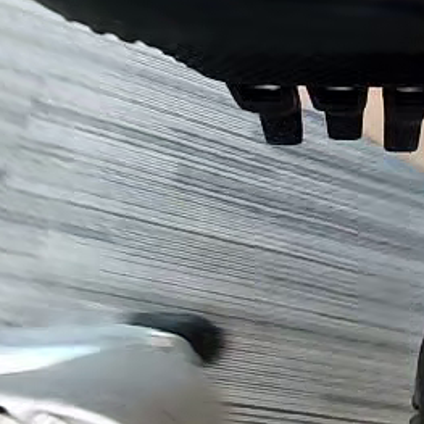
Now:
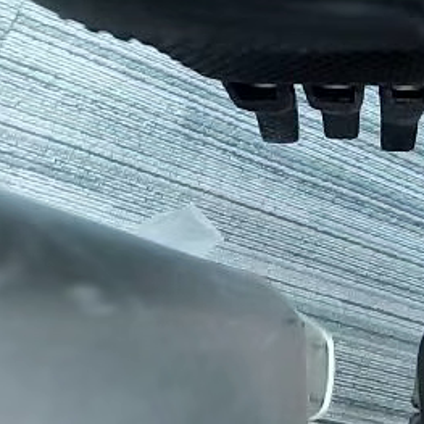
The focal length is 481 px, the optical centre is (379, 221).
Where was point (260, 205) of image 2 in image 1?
[247, 240]
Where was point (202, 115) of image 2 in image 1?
[193, 170]
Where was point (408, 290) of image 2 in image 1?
[382, 301]
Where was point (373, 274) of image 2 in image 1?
[349, 290]
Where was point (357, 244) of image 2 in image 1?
[333, 265]
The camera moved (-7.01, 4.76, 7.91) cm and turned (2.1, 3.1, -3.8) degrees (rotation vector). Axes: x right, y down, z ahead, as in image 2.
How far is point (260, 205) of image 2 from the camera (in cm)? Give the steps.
Same point in image 1: (247, 240)
Lens distortion: small
Corrected for the turn = (247, 240) rotated by (-2.1, -3.1, 3.8) degrees = (217, 248)
Parallax in x = 217 - 260 = -43 px
Pixels from centre = 217 - 379 = -162 px
Depth = (focal length * move right - pixels from centre * move ahead) / parallax = (481 * (-7.01) - (-162) * 7.91) / (-43) = (-3371.81 - (-1281.42)) / (-43) = -2090.39 / (-43) = 48.6 cm
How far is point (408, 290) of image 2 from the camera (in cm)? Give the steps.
Same point in image 1: (382, 301)
Lens distortion: small
Corrected for the turn = (382, 301) rotated by (-2.1, -3.1, 3.8) degrees = (350, 319)
Parallax in x = 350 - 408 = -58 px
Pixels from centre = 350 - 379 = -29 px
Depth = (focal length * move right - pixels from centre * move ahead) / parallax = (481 * (-7.01) - (-29) * 7.91) / (-58) = (-3371.81 - (-229.39)) / (-58) = -3142.42 / (-58) = 54.2 cm
